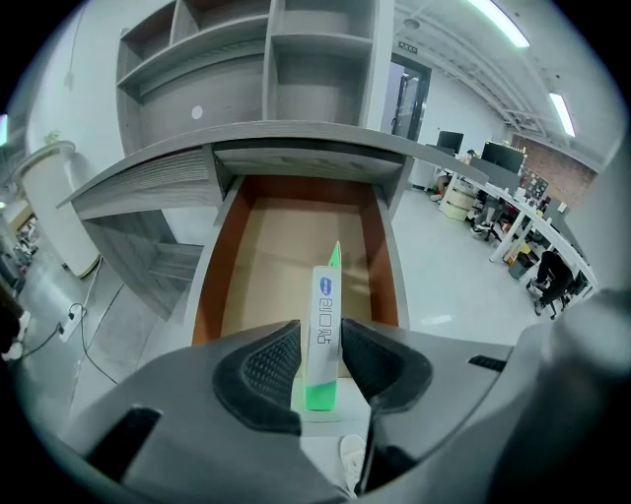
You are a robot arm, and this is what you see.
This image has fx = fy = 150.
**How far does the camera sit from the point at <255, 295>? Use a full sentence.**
The camera sees the point at <255, 295> at a depth of 165mm.

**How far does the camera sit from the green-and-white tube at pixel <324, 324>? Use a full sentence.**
The camera sees the green-and-white tube at pixel <324, 324> at a depth of 93mm.

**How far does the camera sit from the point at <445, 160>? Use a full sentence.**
The camera sees the point at <445, 160> at a depth of 96mm.

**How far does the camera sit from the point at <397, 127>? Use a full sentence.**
The camera sees the point at <397, 127> at a depth of 2594mm.

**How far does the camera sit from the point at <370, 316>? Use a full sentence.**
The camera sees the point at <370, 316> at a depth of 166mm.

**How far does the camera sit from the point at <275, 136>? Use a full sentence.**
The camera sees the point at <275, 136> at a depth of 90mm.

